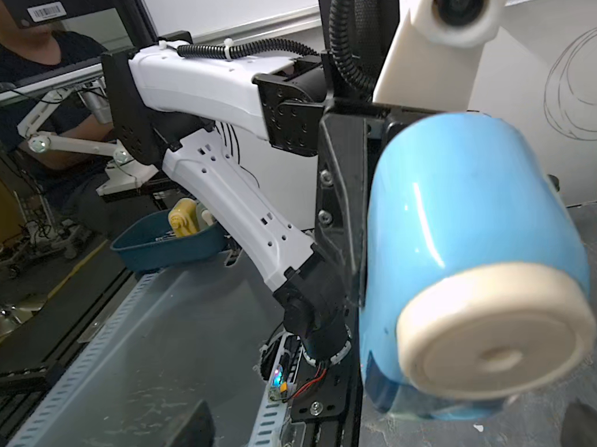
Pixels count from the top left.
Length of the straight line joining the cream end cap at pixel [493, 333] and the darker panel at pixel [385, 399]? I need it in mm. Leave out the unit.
50
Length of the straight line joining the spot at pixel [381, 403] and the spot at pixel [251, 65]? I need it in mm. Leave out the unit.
279
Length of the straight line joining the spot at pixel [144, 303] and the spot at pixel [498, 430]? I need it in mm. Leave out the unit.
674
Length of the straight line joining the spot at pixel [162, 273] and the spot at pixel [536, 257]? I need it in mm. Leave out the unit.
899
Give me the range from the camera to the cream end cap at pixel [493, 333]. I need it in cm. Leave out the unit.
8.2
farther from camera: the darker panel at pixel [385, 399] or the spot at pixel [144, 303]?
spot at pixel [144, 303]
